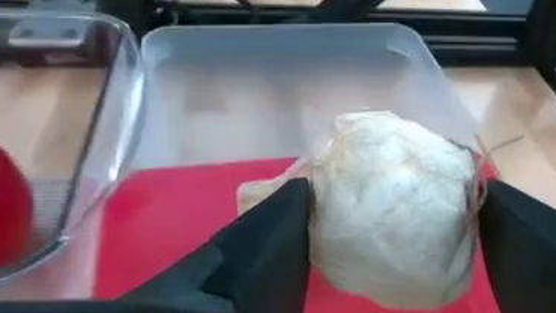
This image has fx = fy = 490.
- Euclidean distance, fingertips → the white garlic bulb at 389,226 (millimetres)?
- 12mm
